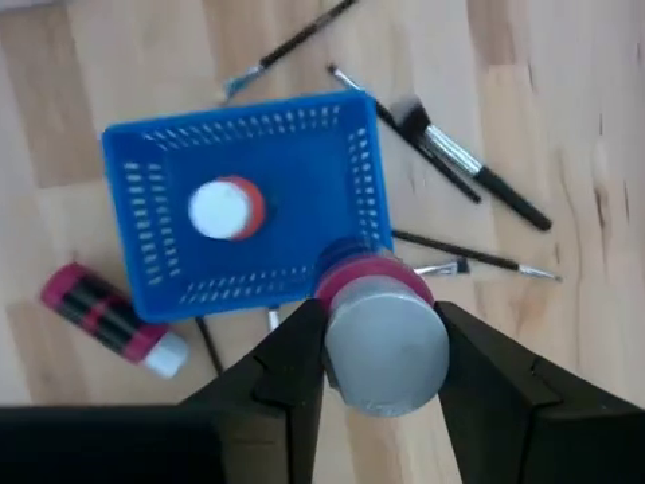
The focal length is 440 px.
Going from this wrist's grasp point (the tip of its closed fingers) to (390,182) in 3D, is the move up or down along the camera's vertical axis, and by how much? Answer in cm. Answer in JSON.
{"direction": "up", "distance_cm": 6.1}

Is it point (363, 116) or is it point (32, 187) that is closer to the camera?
point (363, 116)

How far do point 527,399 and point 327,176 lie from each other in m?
0.26

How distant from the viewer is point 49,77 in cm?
29.7

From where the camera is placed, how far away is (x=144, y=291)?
0.26 m

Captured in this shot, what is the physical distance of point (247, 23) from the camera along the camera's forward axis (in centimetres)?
29.4

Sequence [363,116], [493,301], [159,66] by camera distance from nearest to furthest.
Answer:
[363,116] → [159,66] → [493,301]

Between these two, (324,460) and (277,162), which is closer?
(277,162)

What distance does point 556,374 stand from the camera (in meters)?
0.07

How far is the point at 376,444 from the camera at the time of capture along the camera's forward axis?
0.33 meters

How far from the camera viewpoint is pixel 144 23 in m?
0.29

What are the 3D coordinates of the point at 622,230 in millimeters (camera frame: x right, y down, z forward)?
(224, -8, 314)

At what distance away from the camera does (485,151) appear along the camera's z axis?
1.003 ft

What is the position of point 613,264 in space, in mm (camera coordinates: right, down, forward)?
(219, 17, 317)

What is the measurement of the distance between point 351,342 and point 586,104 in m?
0.31

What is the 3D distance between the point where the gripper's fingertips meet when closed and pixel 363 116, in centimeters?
17.0

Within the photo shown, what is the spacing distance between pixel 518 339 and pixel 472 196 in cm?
11.5

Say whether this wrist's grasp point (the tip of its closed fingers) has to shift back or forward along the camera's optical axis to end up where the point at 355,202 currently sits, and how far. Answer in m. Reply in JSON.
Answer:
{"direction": "forward", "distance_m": 0.189}

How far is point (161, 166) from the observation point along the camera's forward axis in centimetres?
29.7

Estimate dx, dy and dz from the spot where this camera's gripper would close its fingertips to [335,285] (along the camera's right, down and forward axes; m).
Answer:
(-0.012, -0.008, 0.002)

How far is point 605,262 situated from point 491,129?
0.437ft

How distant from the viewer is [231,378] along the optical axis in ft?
0.22

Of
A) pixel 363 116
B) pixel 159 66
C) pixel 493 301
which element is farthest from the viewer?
pixel 493 301

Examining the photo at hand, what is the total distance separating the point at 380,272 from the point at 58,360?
30.4 centimetres

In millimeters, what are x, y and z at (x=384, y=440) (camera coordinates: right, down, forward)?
(48, 152, 331)

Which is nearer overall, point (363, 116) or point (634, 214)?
point (363, 116)
